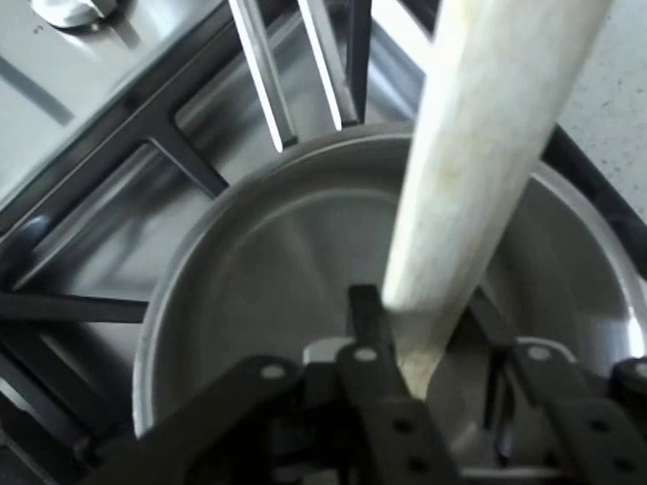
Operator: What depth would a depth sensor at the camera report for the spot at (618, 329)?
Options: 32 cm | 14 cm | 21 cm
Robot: 21 cm
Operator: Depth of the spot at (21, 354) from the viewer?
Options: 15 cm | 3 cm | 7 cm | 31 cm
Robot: 31 cm
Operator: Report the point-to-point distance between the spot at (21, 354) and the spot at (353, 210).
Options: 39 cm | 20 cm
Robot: 20 cm
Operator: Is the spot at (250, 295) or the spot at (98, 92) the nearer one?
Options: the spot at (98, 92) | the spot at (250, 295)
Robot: the spot at (250, 295)
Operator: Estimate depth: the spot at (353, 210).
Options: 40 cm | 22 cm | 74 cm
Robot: 22 cm
